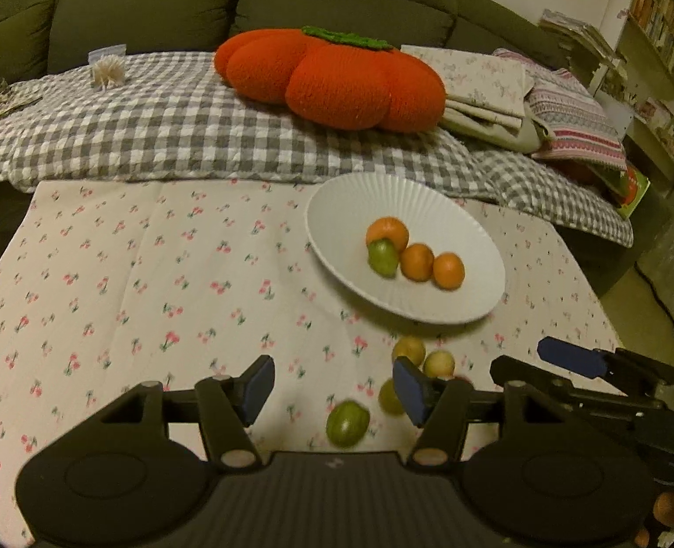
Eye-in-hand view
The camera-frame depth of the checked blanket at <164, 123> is 13in.
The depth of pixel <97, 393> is 7in.
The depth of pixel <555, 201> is 21in.
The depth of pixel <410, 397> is 4in.
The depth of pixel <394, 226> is 12in.
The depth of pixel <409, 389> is 4in.
